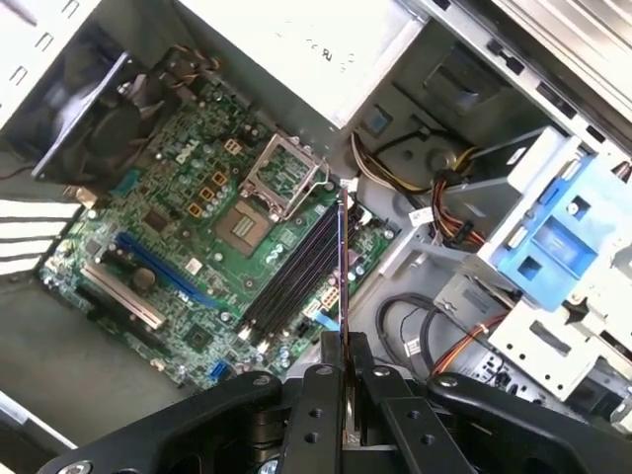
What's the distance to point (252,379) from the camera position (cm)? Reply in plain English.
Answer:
The camera sees point (252,379) at a depth of 11.3 centimeters.
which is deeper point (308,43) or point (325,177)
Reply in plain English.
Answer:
Between point (308,43) and point (325,177), the one lying at greater depth is point (325,177).
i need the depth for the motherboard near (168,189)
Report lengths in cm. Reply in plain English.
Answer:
Measured from the camera, the motherboard near (168,189) is 36.0 centimeters away.
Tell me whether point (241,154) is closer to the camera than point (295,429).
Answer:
Nope
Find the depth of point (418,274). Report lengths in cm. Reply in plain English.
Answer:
In camera coordinates, point (418,274) has a depth of 38.4 centimeters.
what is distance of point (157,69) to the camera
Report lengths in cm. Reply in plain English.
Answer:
The camera is separated from point (157,69) by 29.0 centimeters.
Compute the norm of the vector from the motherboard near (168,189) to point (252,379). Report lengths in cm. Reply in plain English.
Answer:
Measured point to point, the motherboard near (168,189) and point (252,379) are 28.8 centimeters apart.
